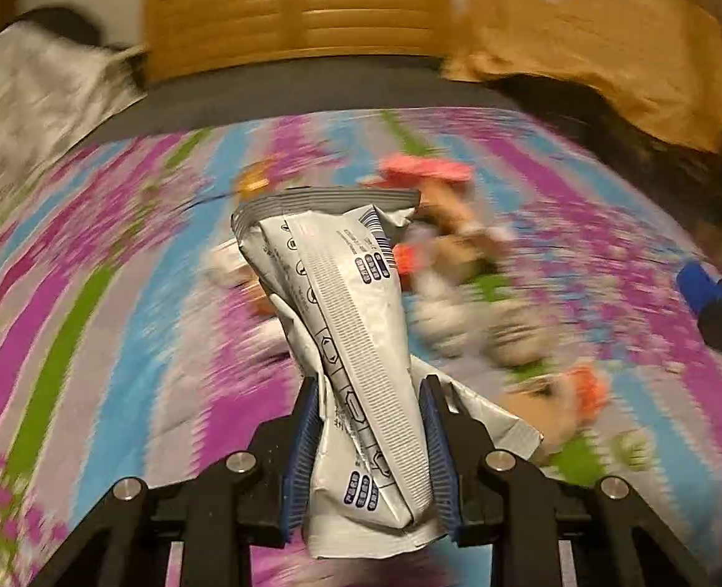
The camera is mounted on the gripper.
[request] How much farther from the camera is point column 316, row 136 than point column 251, row 482? I need it in cm.
[reply] Roughly 69 cm
[request] In this image, which is closer: the crumpled silver wrapper seen at column 350, row 359 or point column 491, row 39?
[reply] The crumpled silver wrapper seen at column 350, row 359
[request] Next: depth of point column 497, row 18 minus depth of point column 657, row 324. I need it in cm.
[reply] Roughly 85 cm
